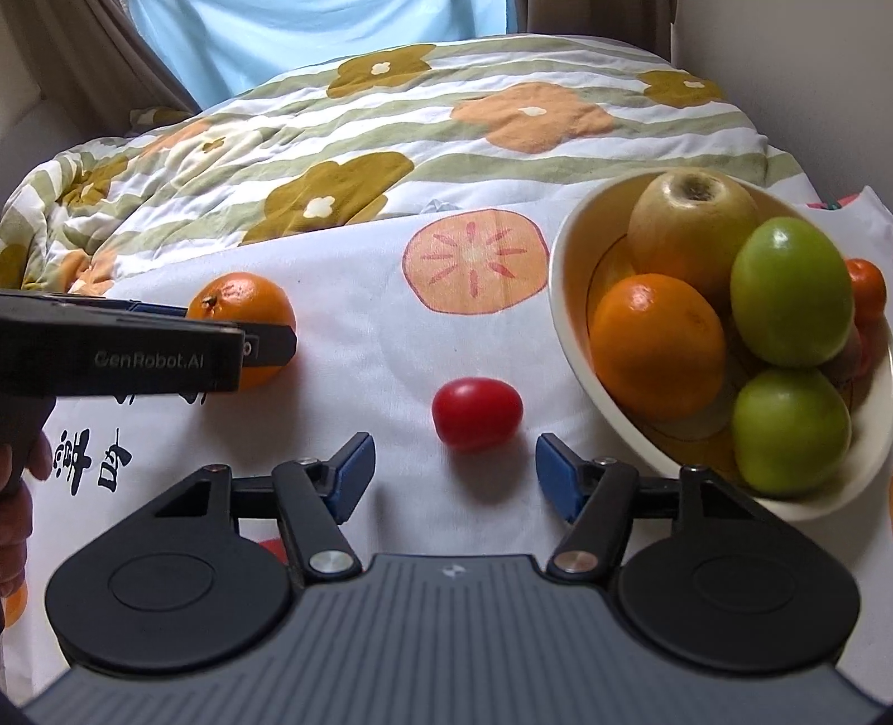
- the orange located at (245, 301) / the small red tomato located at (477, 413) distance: 11.7 cm
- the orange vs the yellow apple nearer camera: the yellow apple
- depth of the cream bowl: 16.1 cm
